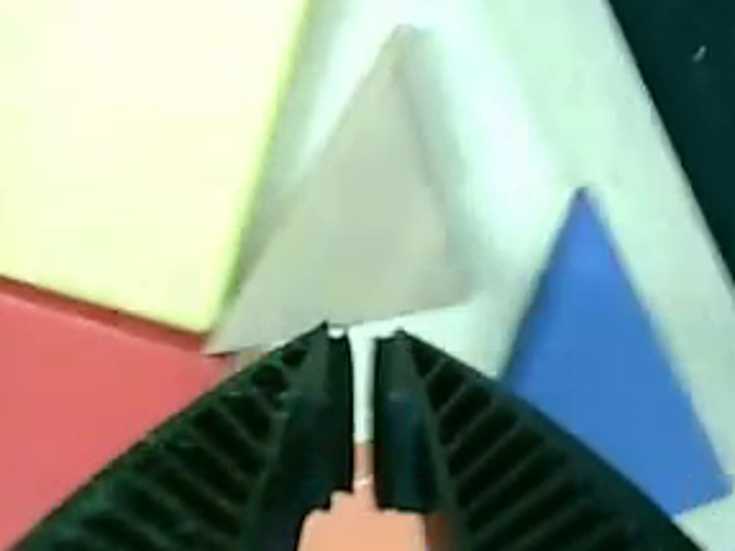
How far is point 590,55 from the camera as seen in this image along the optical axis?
13.7 cm

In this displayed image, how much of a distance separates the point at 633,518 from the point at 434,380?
0.093 feet

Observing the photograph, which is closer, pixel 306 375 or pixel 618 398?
pixel 306 375

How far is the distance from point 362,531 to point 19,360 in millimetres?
54

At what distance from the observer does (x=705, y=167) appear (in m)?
0.145

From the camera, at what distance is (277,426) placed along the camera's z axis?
0.114 meters

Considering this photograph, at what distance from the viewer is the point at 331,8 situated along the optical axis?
0.136m

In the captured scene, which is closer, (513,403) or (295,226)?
(513,403)

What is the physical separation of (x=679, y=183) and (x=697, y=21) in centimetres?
2.1

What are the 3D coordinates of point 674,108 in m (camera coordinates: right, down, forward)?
(0.038, -0.021, 0.141)

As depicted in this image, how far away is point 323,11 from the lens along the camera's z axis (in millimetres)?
137

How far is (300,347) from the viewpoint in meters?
0.127

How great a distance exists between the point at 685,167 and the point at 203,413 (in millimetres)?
69

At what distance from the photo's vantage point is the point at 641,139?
142mm

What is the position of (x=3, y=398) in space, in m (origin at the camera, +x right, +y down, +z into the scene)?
(-0.050, 0.017, 0.164)

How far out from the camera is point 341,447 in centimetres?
12.9

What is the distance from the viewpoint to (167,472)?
107 mm

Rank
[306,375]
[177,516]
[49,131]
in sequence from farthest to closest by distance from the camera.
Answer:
[49,131] > [306,375] > [177,516]

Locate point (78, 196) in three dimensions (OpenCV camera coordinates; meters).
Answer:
(-0.036, -0.010, 0.149)

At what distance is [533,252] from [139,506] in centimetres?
6.7

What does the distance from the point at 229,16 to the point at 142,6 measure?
1.0 centimetres

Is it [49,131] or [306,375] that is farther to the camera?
[49,131]

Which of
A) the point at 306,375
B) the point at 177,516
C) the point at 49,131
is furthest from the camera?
the point at 49,131
